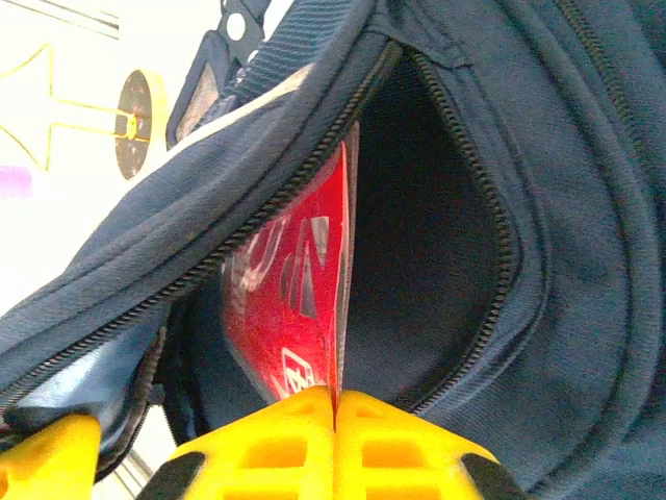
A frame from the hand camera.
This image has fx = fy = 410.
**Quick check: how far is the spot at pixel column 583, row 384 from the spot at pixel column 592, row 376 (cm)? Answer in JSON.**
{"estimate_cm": 0.3}

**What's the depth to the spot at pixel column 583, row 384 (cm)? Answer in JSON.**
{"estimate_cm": 10.7}

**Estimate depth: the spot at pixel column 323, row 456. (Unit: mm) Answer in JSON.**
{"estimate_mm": 63}

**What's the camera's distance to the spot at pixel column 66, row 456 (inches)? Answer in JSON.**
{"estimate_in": 5.5}

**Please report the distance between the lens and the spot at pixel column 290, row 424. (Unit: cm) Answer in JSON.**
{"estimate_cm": 7.3}

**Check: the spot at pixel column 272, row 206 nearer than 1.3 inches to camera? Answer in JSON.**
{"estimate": false}

